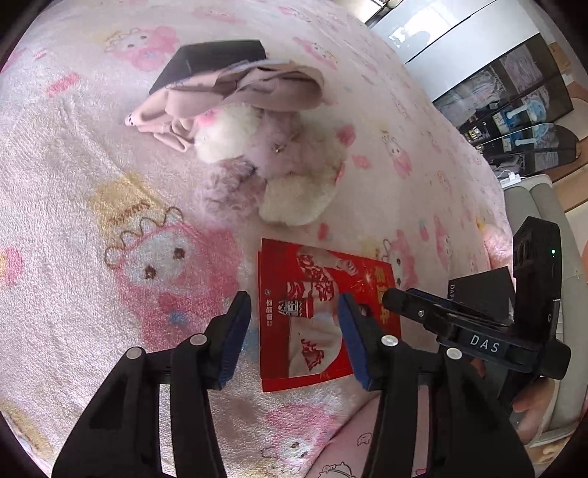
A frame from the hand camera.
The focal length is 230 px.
Q: Taking depth into account, what's the distance between the surface at [263, 431] and the flat red packet @ [294, 316] in centimeters?
A: 7.5 centimeters
Q: What's the z-distance of the surface at [240, 147] from the camera in centimeters?
A: 11.3 centimeters
Q: Can you tell how far the flat red packet @ [294, 316] is from the camera in centimeters?
A: 12.6 centimeters
Q: distance from camera to the small black tray @ [206, 59] in centimeters?
A: 8.4 centimeters
Q: How far back from the lens is the folded beige-pink cloth @ [235, 92] in centimeters?
A: 9.3 centimeters
Q: What's the camera's distance to the surface at [441, 141] in centimeters?
A: 55.0 centimeters
Q: Which is nearer to us in this shot, the surface at [400, 180] or the surface at [422, 345]?
A: The surface at [422, 345]
